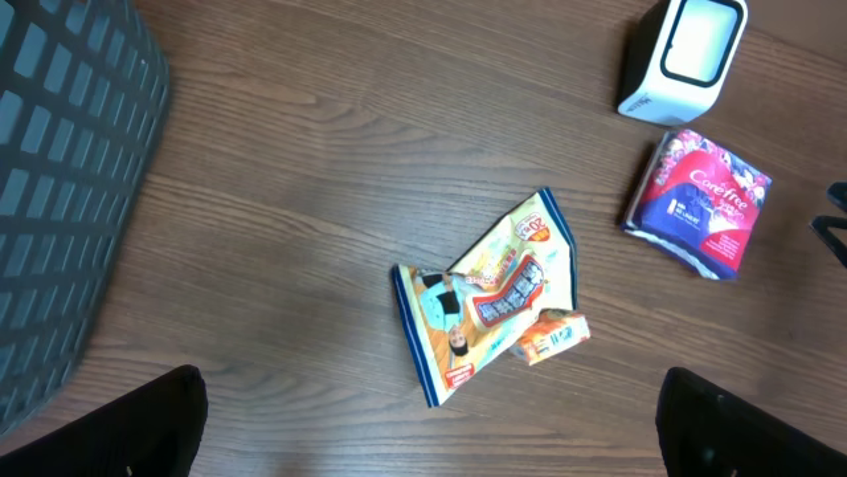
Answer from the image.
How far must you still advance to be level with the yellow packet seen at [471, 305]? Answer in m. 0.278 meters
Operator check: the yellow packet seen at [471, 305] left or right of TCP? Right
